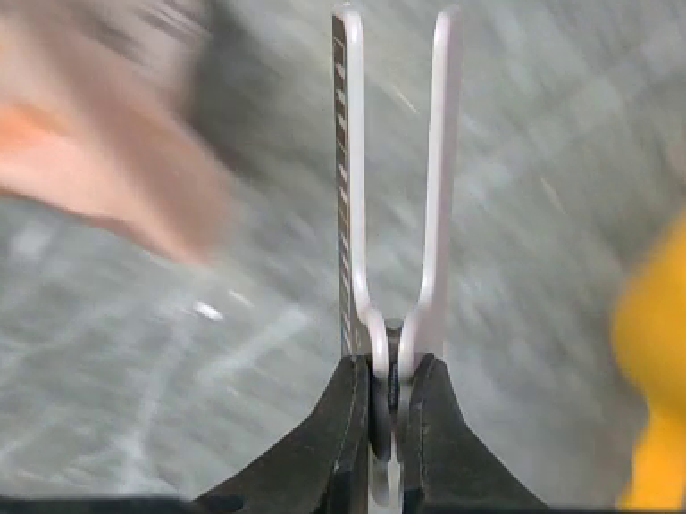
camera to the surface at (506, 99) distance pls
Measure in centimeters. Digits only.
30.0
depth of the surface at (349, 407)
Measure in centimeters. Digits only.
10.8
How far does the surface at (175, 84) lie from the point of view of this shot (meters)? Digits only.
0.245
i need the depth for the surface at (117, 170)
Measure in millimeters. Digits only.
223
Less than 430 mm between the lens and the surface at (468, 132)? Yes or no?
yes
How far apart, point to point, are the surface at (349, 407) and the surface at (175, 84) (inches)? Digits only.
6.7
